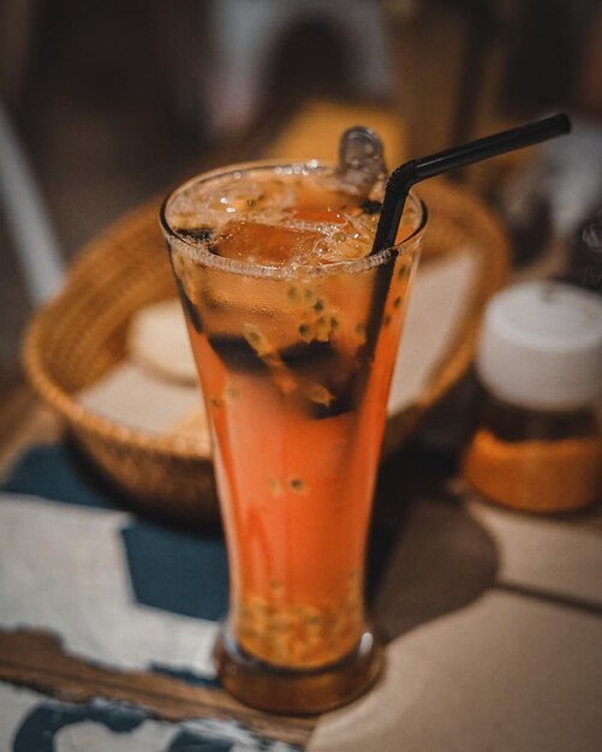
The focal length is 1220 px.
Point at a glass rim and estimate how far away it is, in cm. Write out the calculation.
Position in the image: (281, 269)
Opposite edges: (159, 216), (416, 243)
Apparent size = √((416 − 159)² + (243 − 216)²) = 258 px
Physical size ≈ 7.7 cm
Distance from the camera = focal length × physical size ÷ apparent size = 1220 × 7.7 ÷ 258 = 36.4 cm
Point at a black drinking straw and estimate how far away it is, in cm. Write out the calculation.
Position in the image: (456, 161)
Opposite edges: (381, 209), (561, 113)
Apparent size = √((561 − 381)² + (209 − 113)²) = 204 px
Physical size ≈ 6.1 cm
Distance from the camera = focal length × physical size ÷ apparent size = 1220 × 6.1 ÷ 204 = 36.5 cm
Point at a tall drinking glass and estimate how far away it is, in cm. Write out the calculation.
Position in the image: (291, 412)
Opposite edges: (281, 167), (305, 710)
Apparent size = √((305 − 281)² + (710 − 167)²) = 544 px
Physical size ≈ 17.9 cm
Distance from the camera = focal length × physical size ÷ apparent size = 1220 × 17.9 ÷ 544 = 40.1 cm
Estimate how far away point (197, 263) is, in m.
0.37
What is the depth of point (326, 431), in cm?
39.9
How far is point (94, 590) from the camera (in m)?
0.49
